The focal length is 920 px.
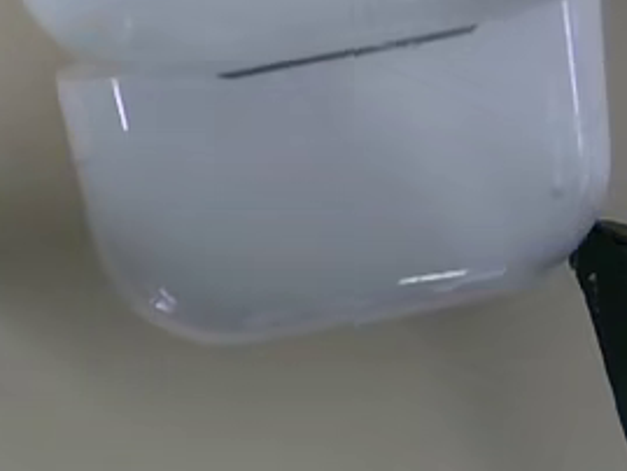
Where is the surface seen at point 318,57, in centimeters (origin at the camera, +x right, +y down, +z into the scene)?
(0.0, -1.5, 7.6)

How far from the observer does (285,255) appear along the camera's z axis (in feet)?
0.282

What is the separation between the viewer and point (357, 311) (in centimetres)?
9.4

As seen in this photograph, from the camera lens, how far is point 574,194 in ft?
0.285

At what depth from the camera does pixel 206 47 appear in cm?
7.1

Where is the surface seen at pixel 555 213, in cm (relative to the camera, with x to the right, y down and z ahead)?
(2.2, -0.2, 8.7)

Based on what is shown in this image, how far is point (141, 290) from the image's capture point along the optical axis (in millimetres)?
91

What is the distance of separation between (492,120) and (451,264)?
0.014m

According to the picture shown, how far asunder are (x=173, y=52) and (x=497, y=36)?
0.091ft

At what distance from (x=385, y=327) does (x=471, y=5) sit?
0.041m

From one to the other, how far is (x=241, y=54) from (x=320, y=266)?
24 mm

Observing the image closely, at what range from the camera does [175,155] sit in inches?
3.17

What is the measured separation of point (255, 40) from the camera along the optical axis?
2.79 inches

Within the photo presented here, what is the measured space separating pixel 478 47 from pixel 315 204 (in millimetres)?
20

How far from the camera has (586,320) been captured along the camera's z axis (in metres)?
0.101

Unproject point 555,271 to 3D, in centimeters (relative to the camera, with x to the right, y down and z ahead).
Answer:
(2.5, 0.4, 10.1)

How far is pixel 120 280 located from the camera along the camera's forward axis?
0.092 m
